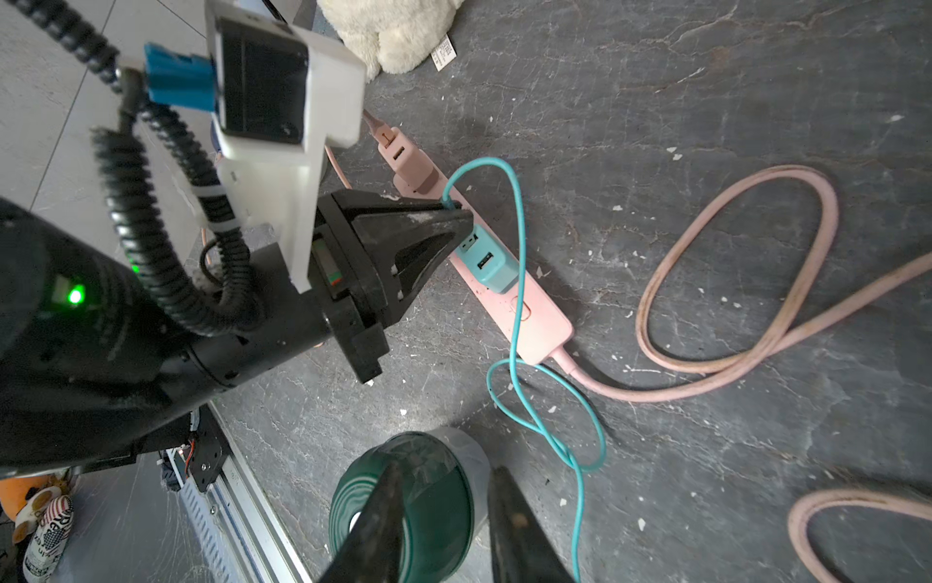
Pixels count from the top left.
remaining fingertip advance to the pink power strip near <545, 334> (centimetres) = 14
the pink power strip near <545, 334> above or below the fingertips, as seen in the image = above
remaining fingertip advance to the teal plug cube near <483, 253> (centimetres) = 15
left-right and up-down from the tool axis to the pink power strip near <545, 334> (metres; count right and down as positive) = [+0.07, +0.05]
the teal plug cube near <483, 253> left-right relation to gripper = right
